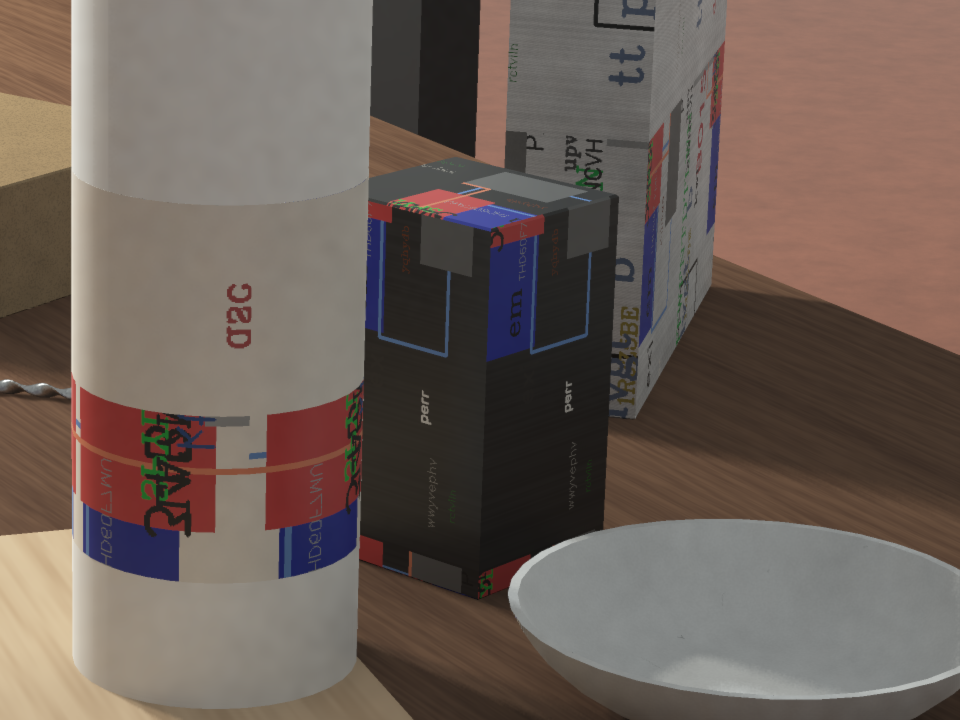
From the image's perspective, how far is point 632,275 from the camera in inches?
50.56

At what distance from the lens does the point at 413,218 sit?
3.597 feet

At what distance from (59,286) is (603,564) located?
0.42 m

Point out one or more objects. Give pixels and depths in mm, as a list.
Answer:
- box (483, 370): 1090 mm

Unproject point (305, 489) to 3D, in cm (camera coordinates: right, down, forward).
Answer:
(-5.2, 3.8, 100.6)

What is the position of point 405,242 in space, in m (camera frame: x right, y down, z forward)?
(-0.024, -0.038, 1.101)

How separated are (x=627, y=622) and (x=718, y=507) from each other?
5.75 inches

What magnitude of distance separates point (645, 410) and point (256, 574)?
33.7 cm

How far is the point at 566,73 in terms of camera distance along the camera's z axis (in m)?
1.27

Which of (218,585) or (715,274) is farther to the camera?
(715,274)

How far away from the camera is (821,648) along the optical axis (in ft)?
3.51

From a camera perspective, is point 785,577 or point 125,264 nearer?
point 125,264

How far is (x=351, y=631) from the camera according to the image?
104.3 centimetres

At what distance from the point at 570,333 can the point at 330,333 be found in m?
0.14

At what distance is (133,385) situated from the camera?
992 millimetres

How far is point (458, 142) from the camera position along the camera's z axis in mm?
1945

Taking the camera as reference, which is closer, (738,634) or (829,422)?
(738,634)

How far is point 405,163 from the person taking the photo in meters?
1.68
